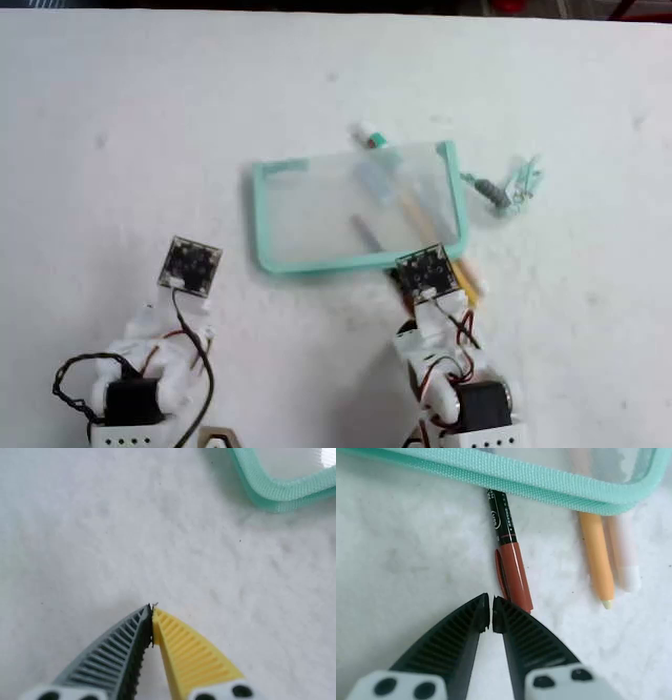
Q1. depth of the pale stick at pixel (x=624, y=561)
A1. 0.182 m, roughly.

Q2. Give the depth of the orange pencil at pixel (x=596, y=561) relative to the camera.
A2. Somewhere near 0.176 m.

Q3. Which sits in front relative to the camera, the red pen at pixel (x=513, y=566) or the surface at (x=539, y=468)?
A3. The surface at (x=539, y=468), I think.

Q4. is the surface at (x=481, y=461) closer than 0.2 m to the camera
A4. Yes.

Q5. In this photo, does the surface at (x=351, y=467) lie less than 0.35 m from the point the shot was taken from?
A5. Yes.

Q6. Camera distance of the surface at (x=485, y=617)?
A6. 0.138 m or so.

Q7. Let me know the depth of the surface at (x=535, y=528).
A7. Somewhere near 0.178 m.

Q8. If I'm looking through this camera, how far away is the surface at (x=589, y=637)?
A8. The surface at (x=589, y=637) sits about 0.185 m away.

